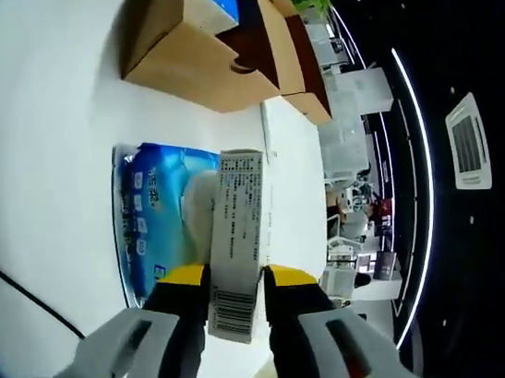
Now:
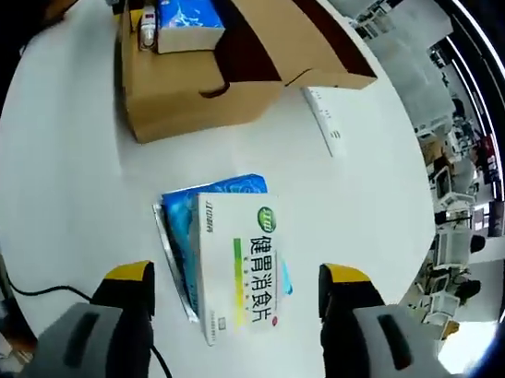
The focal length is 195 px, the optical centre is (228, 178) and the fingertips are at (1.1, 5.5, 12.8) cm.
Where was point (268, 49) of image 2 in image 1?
[274, 60]
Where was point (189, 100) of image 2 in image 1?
[219, 60]
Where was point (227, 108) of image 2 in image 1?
[225, 89]
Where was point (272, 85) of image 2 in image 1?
[273, 90]
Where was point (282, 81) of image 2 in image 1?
[279, 90]
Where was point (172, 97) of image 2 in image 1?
[212, 47]
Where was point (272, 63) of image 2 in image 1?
[276, 71]
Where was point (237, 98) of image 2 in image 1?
[243, 85]
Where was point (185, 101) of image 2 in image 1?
[214, 59]
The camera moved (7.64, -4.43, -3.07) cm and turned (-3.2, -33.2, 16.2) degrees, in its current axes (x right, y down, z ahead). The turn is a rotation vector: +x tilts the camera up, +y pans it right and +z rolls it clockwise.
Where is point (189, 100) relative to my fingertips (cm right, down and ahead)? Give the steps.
In image 1: (219, 60)
Lens distortion: large, but it has little effect on this depth
With the camera's turn undone = (219, 60) rotated by (3.2, 33.2, -16.2) degrees = (301, 22)
Parallax in x = 301 − 189 = 112 px
Pixels from centre = 301 − 228 = 73 px
Depth = (focal length × move right − pixels from centre × move ahead) / parallax = (195 × 7.64 − 73 × (-3.07)) / 112 = (1489.8 − (-224.11)) / 112 = 1713.91 / 112 = 15.3 cm
Right of the camera ≈ -3.3 cm
Down from the camera ≈ -6.7 cm
From the fingertips = (right, down, depth) − fingertips = (-3.3, -6.7, 15.3) − (1.1, 5.5, 12.8) = (-4.4, -12.2, 2.5) cm
Would closing now pinch that exact spot? no
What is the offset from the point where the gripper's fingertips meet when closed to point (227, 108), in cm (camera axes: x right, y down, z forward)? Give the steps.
In image 1: (225, 89)
Lens distortion: small
With the camera's turn undone = (225, 89) rotated by (3.2, 33.2, -16.2) degrees = (317, 49)
Parallax in x = 317 − 227 = 90 px
Pixels from centre = 317 − 228 = 89 px
Depth = (focal length × move right − pixels from centre × move ahead) / parallax = (195 × 7.64 − 89 × (-3.07)) / 90 = (1489.8 − (-273.23)) / 90 = 1763.03 / 90 = 19.6 cm
Right of the camera ≈ -0.1 cm
Down from the camera ≈ -7.4 cm
From the fingertips = (right, down, depth) − fingertips = (-0.1, -7.4, 19.6) − (1.1, 5.5, 12.8) = (-1.2, -12.9, 6.8) cm
Would closing now pinch that exact spot? no
